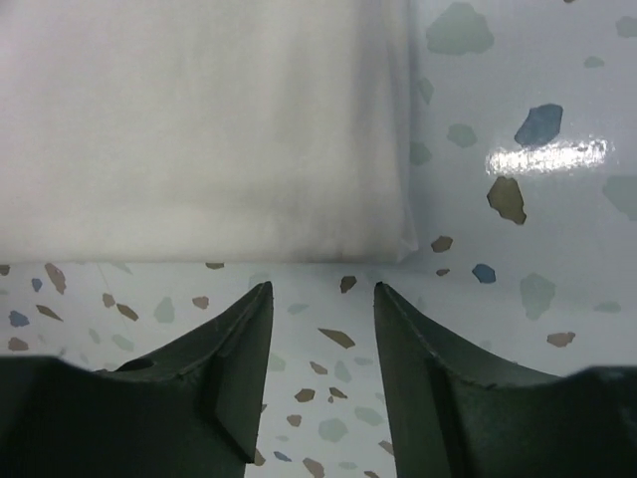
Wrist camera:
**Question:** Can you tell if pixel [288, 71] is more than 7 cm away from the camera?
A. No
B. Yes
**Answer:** B. Yes

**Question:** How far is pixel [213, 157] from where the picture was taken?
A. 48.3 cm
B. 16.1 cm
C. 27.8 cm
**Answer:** B. 16.1 cm

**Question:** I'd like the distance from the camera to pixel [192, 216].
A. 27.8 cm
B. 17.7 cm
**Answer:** B. 17.7 cm

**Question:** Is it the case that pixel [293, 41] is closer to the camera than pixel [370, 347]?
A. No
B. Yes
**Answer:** B. Yes

